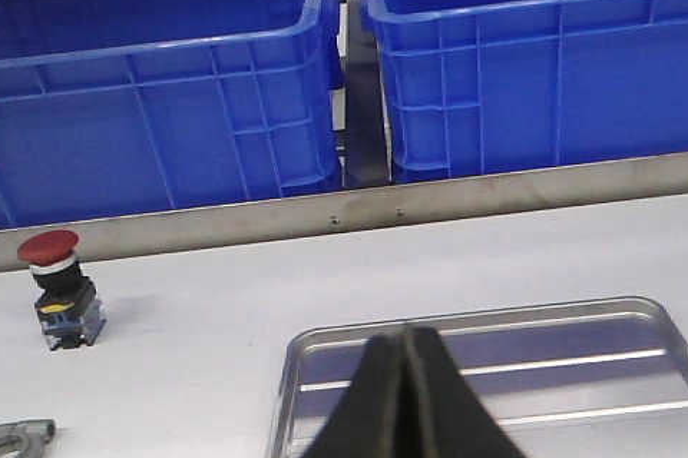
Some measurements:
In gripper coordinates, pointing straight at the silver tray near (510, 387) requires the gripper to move down.
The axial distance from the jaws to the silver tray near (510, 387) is 24.1 cm.
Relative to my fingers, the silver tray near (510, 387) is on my right.
